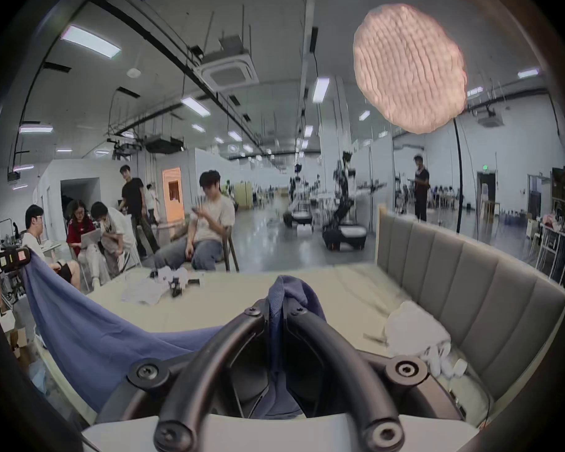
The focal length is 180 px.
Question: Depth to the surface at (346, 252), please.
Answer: 9 feet.

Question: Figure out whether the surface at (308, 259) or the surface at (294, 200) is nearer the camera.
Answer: The surface at (308, 259).

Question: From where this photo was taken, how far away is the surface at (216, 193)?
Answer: 6 feet.

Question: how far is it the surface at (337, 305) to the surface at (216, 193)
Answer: 5 feet.

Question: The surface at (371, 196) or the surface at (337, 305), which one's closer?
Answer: The surface at (337, 305).

